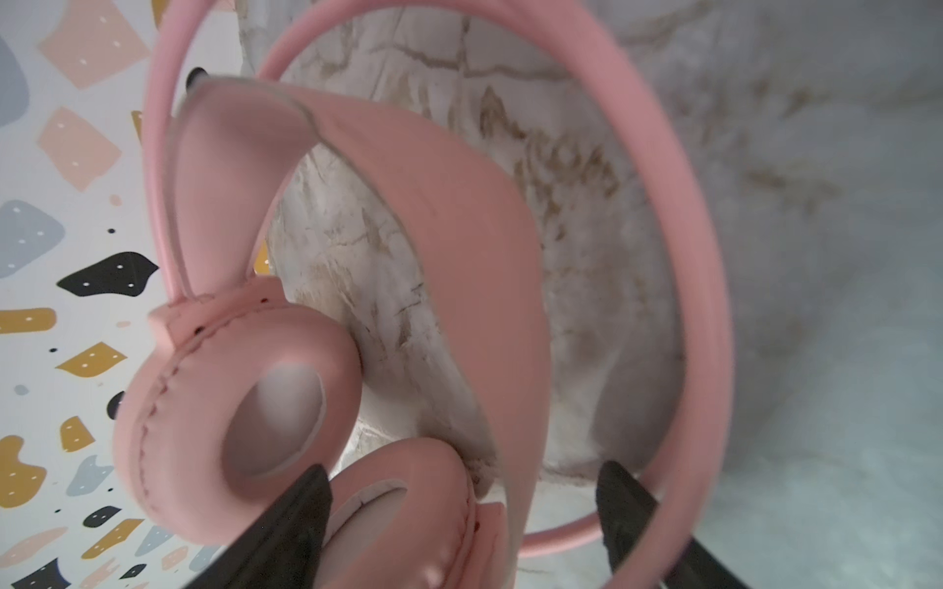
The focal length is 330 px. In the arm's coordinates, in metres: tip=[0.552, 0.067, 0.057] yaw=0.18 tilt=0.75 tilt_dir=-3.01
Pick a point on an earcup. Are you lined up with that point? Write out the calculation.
Earcup: at (198, 495)
Where the gripper would land if lowered vertically: (532, 404)
Offset right in the picture ≈ -0.084 m
Offset up in the picture ≈ -0.030 m
Picture right, in the arm's axes = (cos(yaw), sin(yaw)) = (cos(0.18), sin(0.18)) = (0.984, 0.179)
Picture up, in the arm's axes = (-sin(yaw), cos(yaw)) = (-0.179, 0.984)
Move = offset right × picture right + offset up × picture up = -0.084 × (0.984, 0.179) + (-0.030) × (-0.179, 0.984) = (-0.077, -0.045) m
New position = tip + move = (0.552, 0.067) + (-0.077, -0.045) = (0.475, 0.022) m
Length of the move = √((-0.077)² + (-0.045)²) = 0.089 m
Lined up (within 0.02 m)? 0.089 ≥ 0.02, so no
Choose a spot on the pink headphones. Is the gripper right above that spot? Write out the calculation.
Pink headphones: at (234, 340)
Where the gripper would land if lowered vertically: (532, 404)
Offset right in the picture ≈ -0.099 m
Offset up in the picture ≈ 0.013 m
Picture right, in the arm's axes = (cos(yaw), sin(yaw)) = (cos(0.18), sin(0.18)) = (0.984, 0.179)
Picture up, in the arm's axes = (-sin(yaw), cos(yaw)) = (-0.179, 0.984)
Move = offset right × picture right + offset up × picture up = -0.099 × (0.984, 0.179) + 0.013 × (-0.179, 0.984) = (-0.100, -0.005) m
New position = tip + move = (0.552, 0.067) + (-0.100, -0.005) = (0.452, 0.062) m
Length of the move = √((-0.100)² + (-0.005)²) = 0.100 m
Lined up (within 0.02 m)? 0.100 ≥ 0.02, so no
